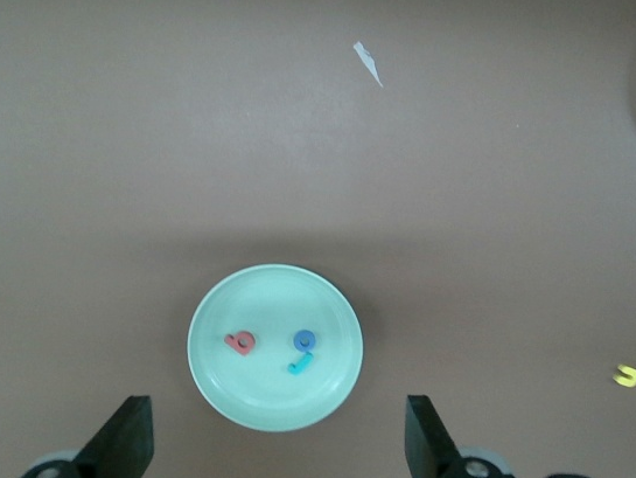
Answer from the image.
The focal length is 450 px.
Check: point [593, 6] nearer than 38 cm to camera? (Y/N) N
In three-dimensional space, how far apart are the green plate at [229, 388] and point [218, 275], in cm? about 14 cm
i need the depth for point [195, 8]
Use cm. about 48 cm
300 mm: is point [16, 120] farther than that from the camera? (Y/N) Y
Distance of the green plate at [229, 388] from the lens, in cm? about 53 cm
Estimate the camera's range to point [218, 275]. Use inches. about 21 in
